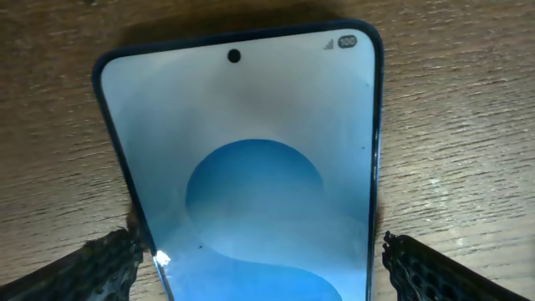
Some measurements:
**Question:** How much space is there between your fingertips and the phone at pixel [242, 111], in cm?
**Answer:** 4.9 cm from the fingertips.

